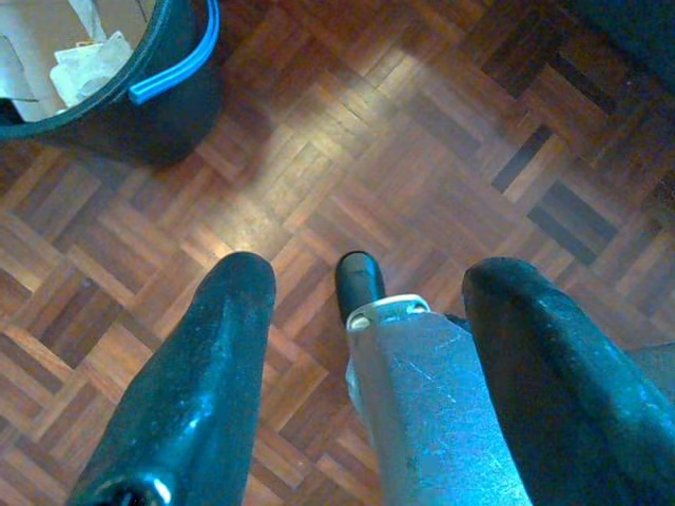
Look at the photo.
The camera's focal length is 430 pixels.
1. Is the camera more than 100 cm away from the spot at pixel <470, 220>?
A) Yes
B) No
B)
2. Does the gap between the lens and the brown wood floor at <347, 138> exceed 200 cm?
A) Yes
B) No
B)
3. What's the depth of the spot at pixel <72, 341> in this frame?
A) 64.5 cm
B) 98.3 cm
A)
4. Report the depth value at the spot at pixel <177, 211>.
A) 64.6 cm
B) 30.2 cm
A)
5. Camera-to-spot at pixel <251, 149> range?
A) 129.2 cm
B) 64.5 cm
B)
